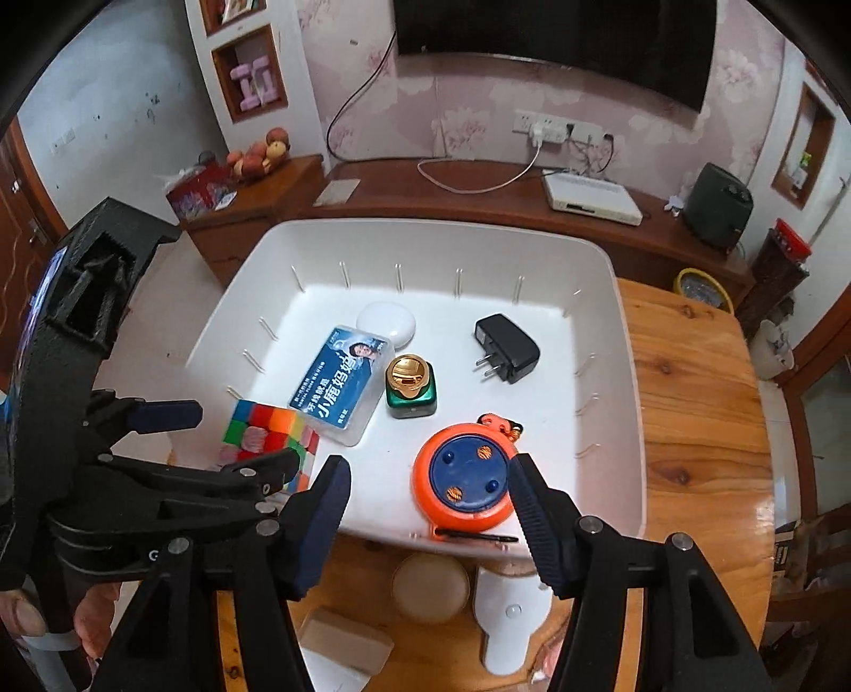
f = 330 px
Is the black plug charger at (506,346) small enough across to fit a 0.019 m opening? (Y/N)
N.
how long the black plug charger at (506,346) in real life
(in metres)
Roughly 0.061 m.
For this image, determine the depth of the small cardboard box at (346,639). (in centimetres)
The camera is 14.9 cm from the small cardboard box at (346,639).
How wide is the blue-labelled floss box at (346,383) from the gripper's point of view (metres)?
My estimate is 0.062 m.
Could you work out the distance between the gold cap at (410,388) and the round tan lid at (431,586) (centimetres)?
Roughly 13.8 cm in a straight line.
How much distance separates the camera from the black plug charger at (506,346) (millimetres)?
Estimated at 263 mm.
